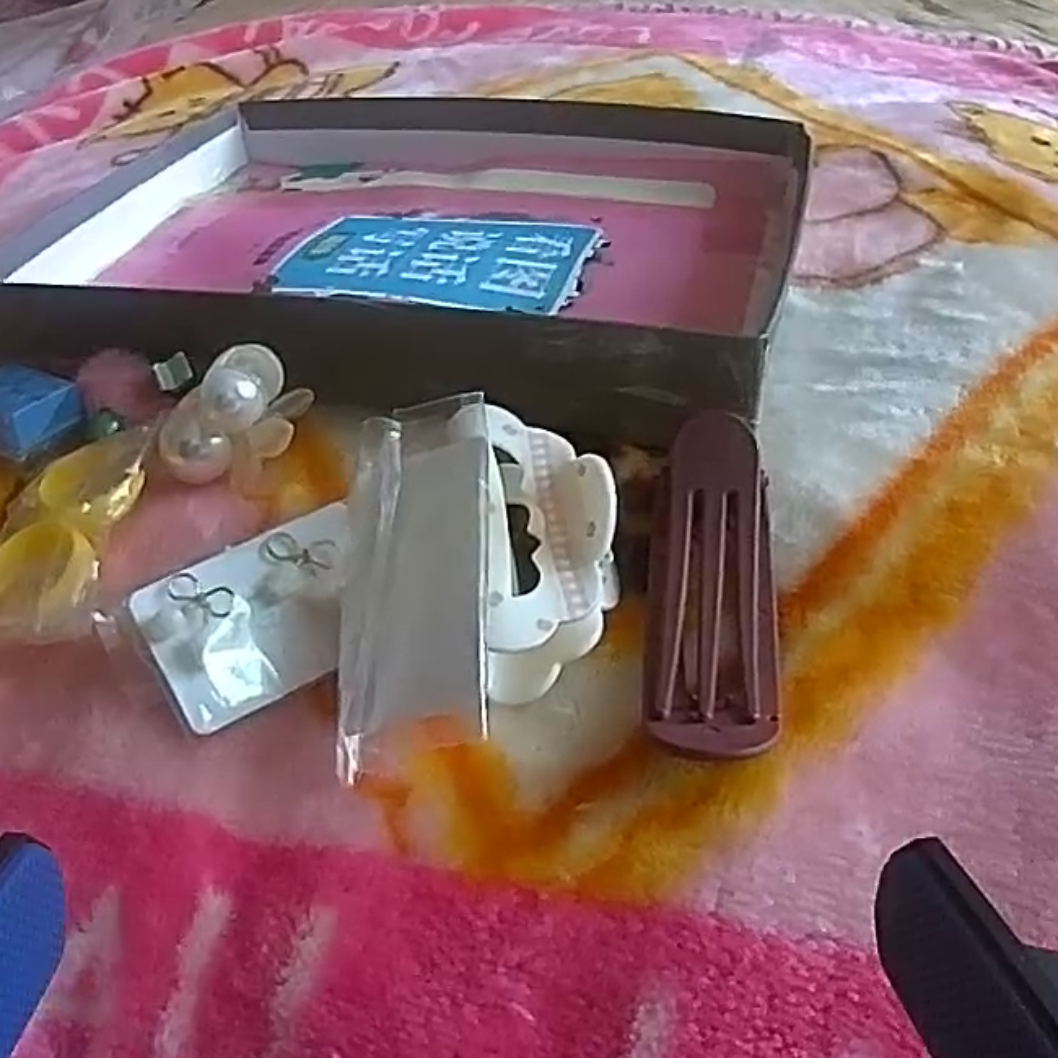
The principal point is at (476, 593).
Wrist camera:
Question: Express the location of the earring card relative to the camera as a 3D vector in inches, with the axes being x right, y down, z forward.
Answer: (-2.2, 0.5, 9.4)

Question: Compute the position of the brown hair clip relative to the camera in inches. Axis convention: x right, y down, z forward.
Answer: (2.4, 0.2, 9.5)

